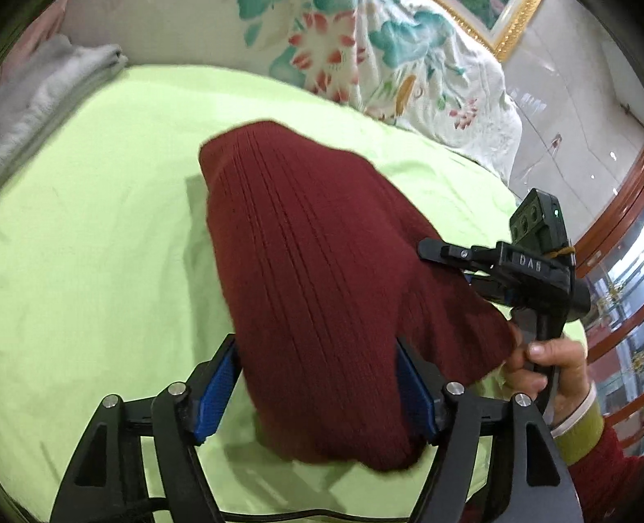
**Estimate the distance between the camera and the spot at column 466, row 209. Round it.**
Roughly 46 cm from the viewpoint.

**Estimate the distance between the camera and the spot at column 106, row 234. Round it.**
Roughly 15 cm from the viewpoint.

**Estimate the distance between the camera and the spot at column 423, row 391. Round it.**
Roughly 8 cm from the viewpoint.

